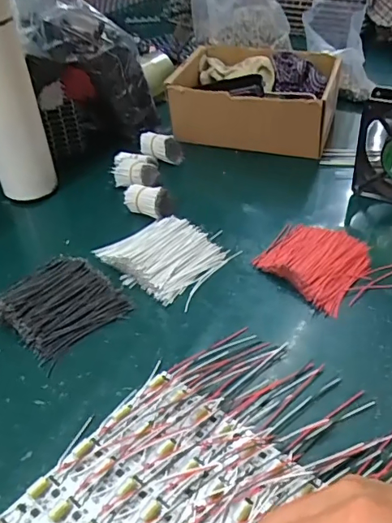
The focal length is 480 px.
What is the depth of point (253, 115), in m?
0.63
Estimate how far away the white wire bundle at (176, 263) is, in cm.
48.2
